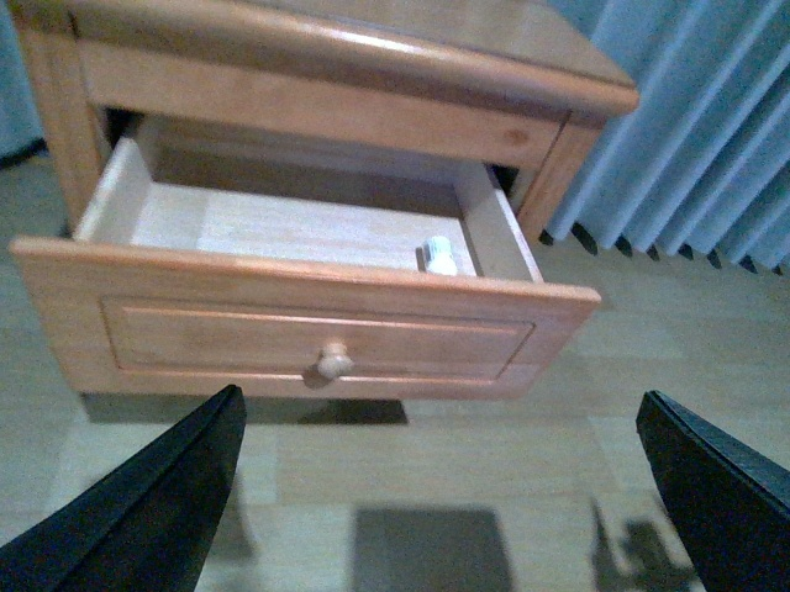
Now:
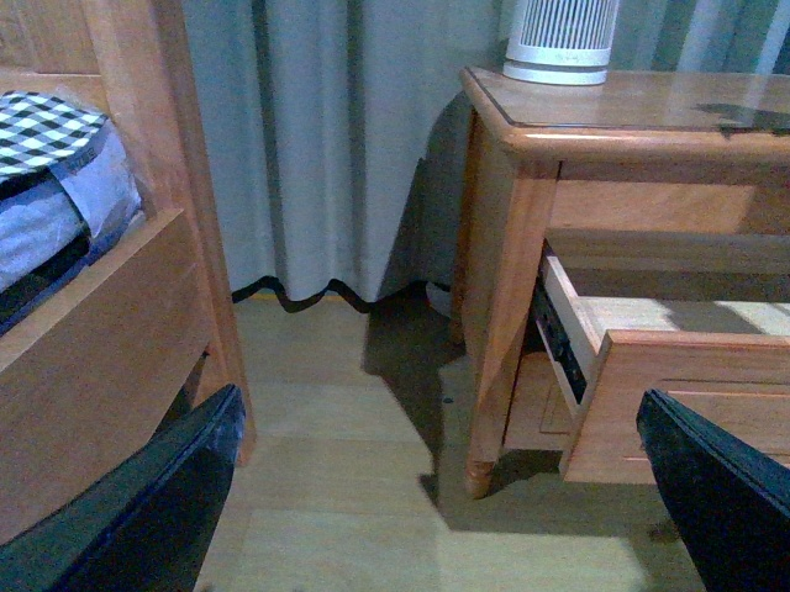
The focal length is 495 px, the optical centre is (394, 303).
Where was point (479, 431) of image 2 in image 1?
hidden
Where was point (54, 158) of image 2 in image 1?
out of view
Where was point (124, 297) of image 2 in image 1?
out of view
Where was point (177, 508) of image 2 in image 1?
on the gripper
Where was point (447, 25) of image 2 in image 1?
out of view
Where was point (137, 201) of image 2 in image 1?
out of view
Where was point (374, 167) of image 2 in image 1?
hidden
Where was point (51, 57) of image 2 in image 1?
out of view
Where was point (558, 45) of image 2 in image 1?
out of view
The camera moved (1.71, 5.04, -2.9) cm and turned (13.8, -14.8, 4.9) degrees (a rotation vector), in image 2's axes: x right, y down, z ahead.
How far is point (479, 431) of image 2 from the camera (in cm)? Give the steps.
Same point in image 1: hidden, so can't triangulate
Depth by eye ~ 56.9 cm
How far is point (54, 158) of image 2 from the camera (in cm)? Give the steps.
Same point in image 1: out of view, so can't triangulate
Depth by eye ~ 35.0 cm
